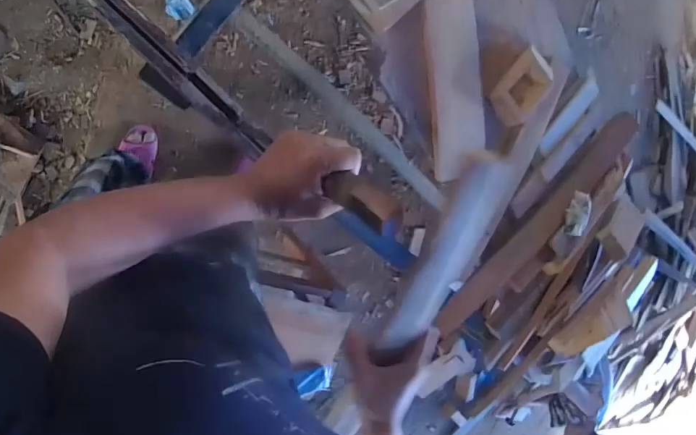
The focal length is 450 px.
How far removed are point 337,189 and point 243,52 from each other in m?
0.896

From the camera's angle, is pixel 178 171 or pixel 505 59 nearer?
pixel 505 59

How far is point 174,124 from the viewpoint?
110.5 centimetres

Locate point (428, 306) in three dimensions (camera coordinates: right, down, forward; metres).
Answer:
(0.077, 0.084, 0.412)

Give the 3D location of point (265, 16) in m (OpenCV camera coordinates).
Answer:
(-0.214, -0.554, 1.126)

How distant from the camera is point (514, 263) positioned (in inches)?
31.15

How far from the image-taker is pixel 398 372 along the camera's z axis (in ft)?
1.412

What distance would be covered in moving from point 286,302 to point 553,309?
0.570 m

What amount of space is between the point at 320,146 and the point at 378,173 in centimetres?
103.7

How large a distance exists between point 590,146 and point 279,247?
0.883 m

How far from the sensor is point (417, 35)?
0.593 meters

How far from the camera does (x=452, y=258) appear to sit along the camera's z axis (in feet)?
1.259

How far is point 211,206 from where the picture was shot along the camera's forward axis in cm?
33.7

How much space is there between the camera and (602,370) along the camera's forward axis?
1.790 metres

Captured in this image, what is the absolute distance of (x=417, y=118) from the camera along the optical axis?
2.136ft

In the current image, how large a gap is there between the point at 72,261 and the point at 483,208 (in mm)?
326

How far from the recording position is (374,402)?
1.402ft

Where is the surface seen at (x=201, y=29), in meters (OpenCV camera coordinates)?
(-0.173, -0.232, 0.490)

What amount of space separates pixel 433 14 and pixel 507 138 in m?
0.262
